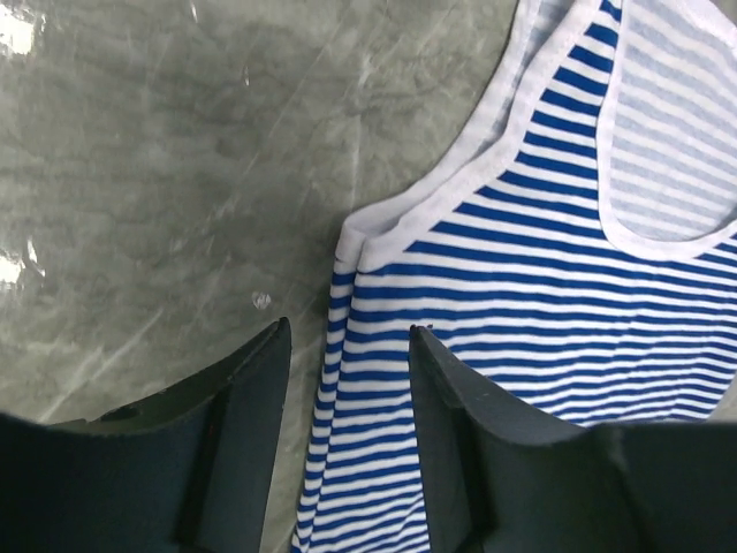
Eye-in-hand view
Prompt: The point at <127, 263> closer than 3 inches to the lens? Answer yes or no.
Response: No.

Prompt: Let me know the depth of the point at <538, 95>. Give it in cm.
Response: 19

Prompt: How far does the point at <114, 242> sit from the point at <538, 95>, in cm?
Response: 17

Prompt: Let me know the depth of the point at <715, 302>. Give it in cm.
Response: 33

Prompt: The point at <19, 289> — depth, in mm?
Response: 130

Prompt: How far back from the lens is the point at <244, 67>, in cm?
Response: 14

